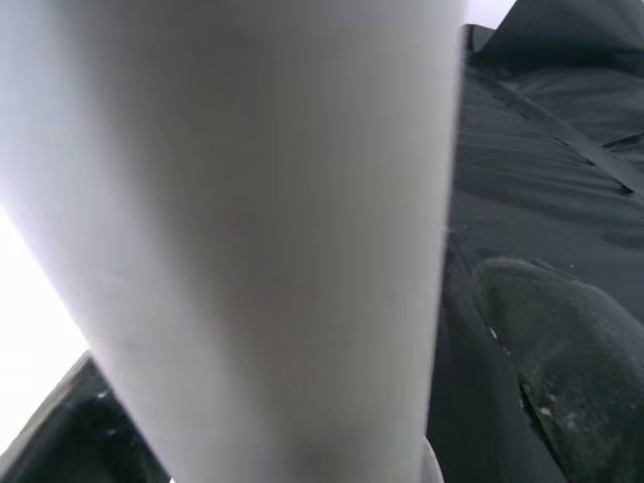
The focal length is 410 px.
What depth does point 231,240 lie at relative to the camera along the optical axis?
82 millimetres

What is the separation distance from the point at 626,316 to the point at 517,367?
17 millimetres

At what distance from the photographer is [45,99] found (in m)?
0.073

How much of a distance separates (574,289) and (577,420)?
0.065ft

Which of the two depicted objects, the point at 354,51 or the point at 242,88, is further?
the point at 354,51

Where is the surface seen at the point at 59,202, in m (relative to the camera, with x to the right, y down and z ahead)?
(-0.052, -0.007, 0.080)

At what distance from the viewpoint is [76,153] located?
0.071m

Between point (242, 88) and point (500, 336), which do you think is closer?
point (242, 88)

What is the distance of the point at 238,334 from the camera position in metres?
0.082

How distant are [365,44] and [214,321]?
0.061 meters

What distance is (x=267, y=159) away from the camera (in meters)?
0.061

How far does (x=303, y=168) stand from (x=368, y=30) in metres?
0.032

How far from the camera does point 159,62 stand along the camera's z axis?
44mm

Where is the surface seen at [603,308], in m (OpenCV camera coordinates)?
(0.041, 0.010, 0.059)

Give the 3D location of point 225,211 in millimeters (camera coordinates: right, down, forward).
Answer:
(-19, -5, 81)

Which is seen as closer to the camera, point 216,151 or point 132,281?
point 216,151

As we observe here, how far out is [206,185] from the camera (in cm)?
7.8

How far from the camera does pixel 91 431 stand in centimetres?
6.4

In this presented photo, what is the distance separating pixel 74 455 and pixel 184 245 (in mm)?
39

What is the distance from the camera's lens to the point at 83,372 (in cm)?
6.6

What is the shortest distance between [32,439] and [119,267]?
2.6 cm
